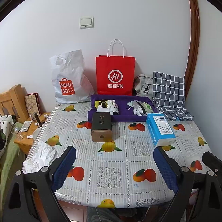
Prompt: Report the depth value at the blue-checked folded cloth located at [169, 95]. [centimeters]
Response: 60.0 cm.

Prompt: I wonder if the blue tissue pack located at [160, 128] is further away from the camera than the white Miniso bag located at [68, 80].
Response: No.

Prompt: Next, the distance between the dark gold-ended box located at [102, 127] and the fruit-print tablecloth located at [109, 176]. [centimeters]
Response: 18.1 cm.

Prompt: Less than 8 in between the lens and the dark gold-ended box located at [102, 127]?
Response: No.

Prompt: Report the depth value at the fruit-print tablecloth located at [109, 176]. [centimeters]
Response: 29.6 cm.

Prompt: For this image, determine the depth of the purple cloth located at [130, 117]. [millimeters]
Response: 496 mm.

